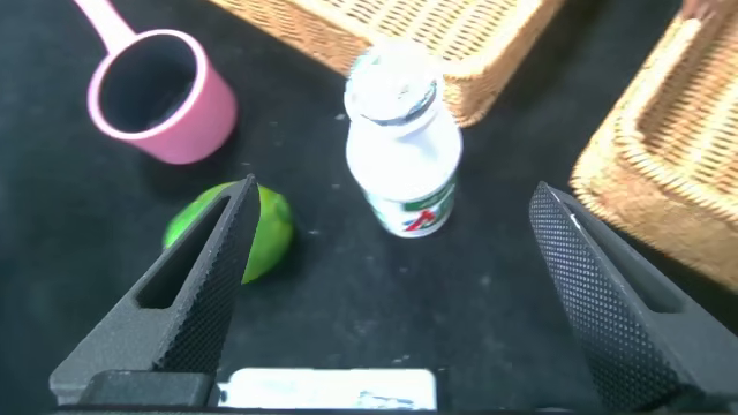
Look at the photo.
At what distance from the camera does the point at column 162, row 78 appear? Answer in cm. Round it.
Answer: Roughly 31 centimetres from the viewpoint.
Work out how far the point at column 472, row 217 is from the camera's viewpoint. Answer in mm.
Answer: Around 249 millimetres.
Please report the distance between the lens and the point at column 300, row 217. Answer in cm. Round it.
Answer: The camera is 27 centimetres from the point at column 300, row 217.
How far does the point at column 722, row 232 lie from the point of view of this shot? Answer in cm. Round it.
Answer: Around 17 centimetres.
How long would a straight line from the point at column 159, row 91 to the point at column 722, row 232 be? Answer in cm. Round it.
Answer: roughly 38 centimetres
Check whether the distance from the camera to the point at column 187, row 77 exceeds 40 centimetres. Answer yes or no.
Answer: No
